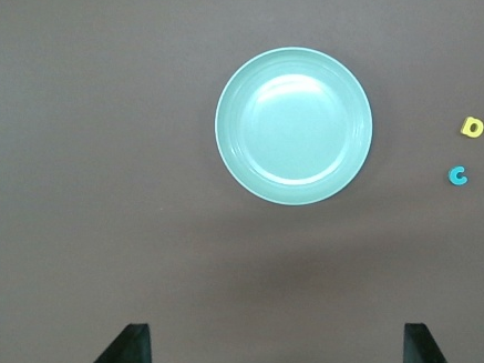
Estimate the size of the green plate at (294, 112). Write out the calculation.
Physical span ≈ 19.7 cm
Edges: (293, 48), (293, 204)
Span in pixels = 204 − 48 = 156 px
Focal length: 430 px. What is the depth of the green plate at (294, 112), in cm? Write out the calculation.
Depth = focal length × physical span ÷ span in pixels = 430 × 19.7 ÷ 156 = 54.3 cm
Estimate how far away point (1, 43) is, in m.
0.548
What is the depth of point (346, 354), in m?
0.608
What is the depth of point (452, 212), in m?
0.580
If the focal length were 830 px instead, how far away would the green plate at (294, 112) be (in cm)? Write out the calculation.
Depth = focal length × physical span ÷ span in pixels = 830 × 19.7 ÷ 156 = 104.8 cm
